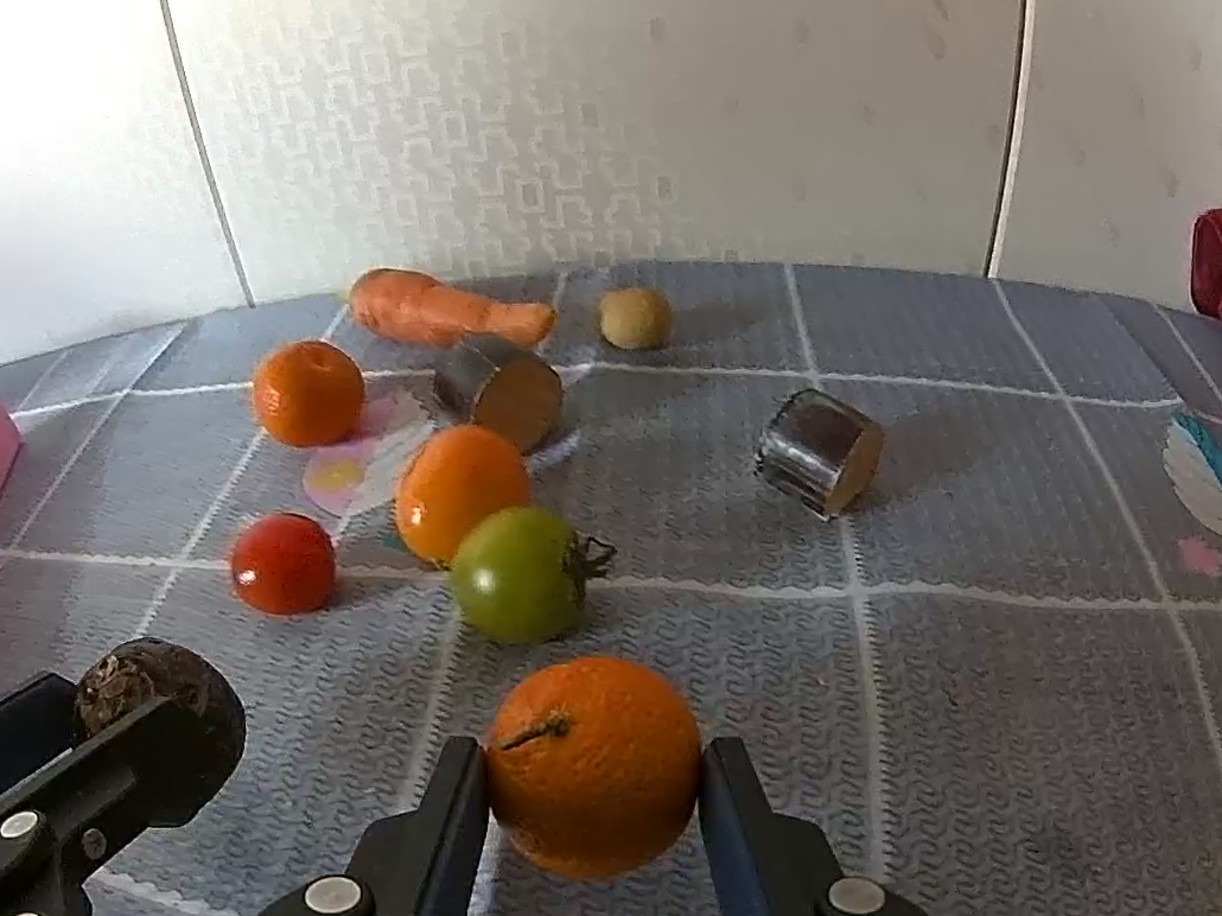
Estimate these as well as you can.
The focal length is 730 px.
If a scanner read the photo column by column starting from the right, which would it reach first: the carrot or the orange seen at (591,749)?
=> the orange
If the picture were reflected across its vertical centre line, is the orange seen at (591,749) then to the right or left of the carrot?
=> left
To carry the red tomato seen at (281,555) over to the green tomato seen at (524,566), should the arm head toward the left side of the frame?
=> no
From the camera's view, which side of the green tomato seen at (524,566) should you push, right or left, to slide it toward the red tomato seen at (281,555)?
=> right
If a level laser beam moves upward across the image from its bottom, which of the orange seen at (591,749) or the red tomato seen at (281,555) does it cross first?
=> the orange
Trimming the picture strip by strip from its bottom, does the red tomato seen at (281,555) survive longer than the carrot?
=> no
